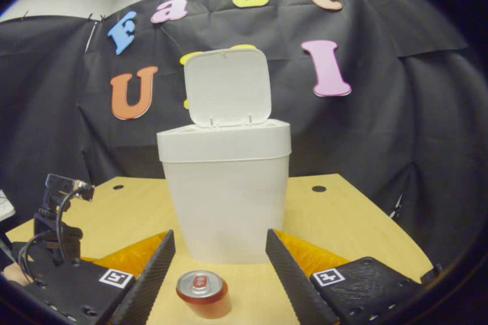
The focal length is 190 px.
Relative to the white bin seen at 226,152, where is the lid seen at 228,84 along the camera's left/right, up/down and forward/back axes?
=> right by 1 centimetre, then up by 17 centimetres, then forward by 16 centimetres
Given a 7.4 centimetres finger opening, is the white bin seen at 226,152 too wide? (Y/N)
=> Y
